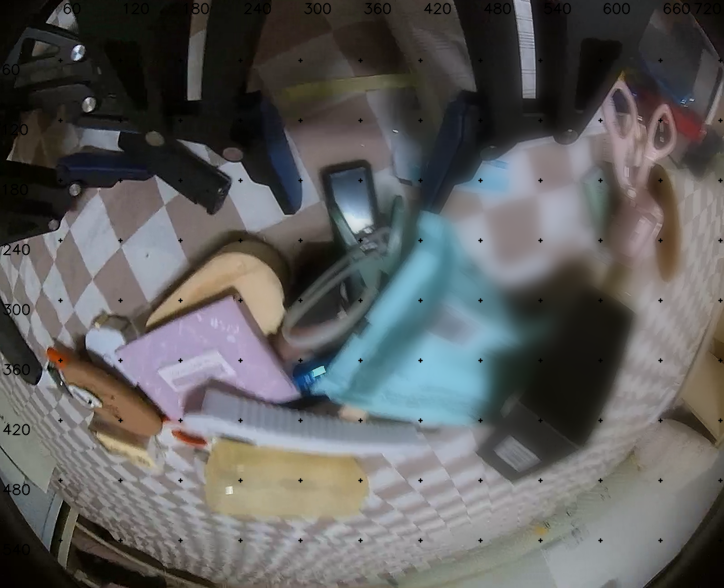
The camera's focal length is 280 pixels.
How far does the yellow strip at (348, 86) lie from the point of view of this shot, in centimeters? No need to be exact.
10
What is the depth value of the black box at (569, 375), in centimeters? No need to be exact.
10
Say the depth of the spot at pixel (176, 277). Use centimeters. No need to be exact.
13
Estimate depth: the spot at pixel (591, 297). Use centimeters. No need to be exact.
13
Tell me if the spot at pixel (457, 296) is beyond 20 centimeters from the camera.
No
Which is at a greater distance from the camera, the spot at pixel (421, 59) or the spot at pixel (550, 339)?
spot at pixel (550, 339)
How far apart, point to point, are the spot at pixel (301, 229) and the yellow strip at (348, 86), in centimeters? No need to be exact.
7
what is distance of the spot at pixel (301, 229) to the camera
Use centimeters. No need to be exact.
13
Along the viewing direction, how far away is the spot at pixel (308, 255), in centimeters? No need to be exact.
13
